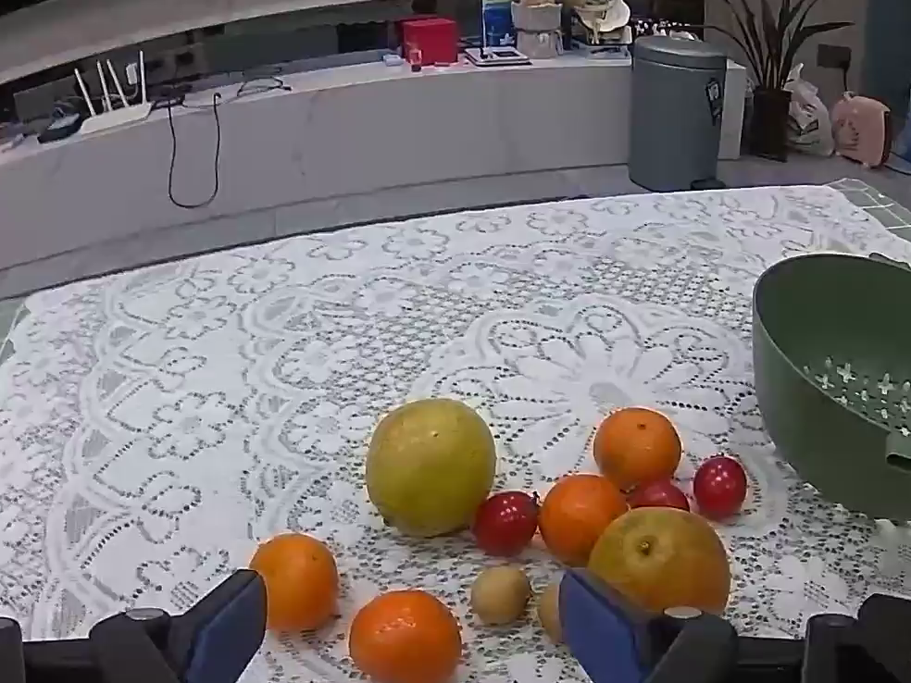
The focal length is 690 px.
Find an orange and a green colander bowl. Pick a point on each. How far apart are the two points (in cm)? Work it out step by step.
Orange: at (405, 633), depth ≈ 26.9 cm
Green colander bowl: at (898, 399), depth ≈ 40.1 cm
Gap in the image plane ≈ 36.2 cm
Depth gap = 40.1 − 26.9 = 13.2 cm
Distance = √(gap in the image plane² + depth gap²) = √(36.2² + 13.2²) = 38.5 cm
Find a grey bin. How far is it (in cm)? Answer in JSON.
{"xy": [677, 98], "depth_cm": 153.3}
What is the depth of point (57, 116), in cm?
169.0
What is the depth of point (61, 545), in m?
0.368
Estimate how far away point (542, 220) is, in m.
0.640
